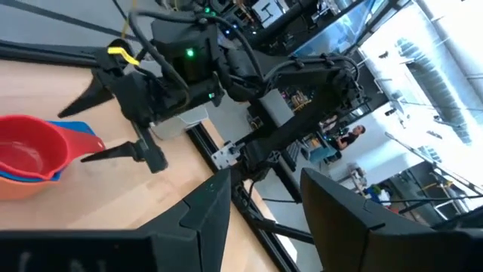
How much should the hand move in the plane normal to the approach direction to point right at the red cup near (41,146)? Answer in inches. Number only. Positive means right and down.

(-9.8, 2.0)

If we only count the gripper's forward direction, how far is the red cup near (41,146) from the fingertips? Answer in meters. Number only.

0.166

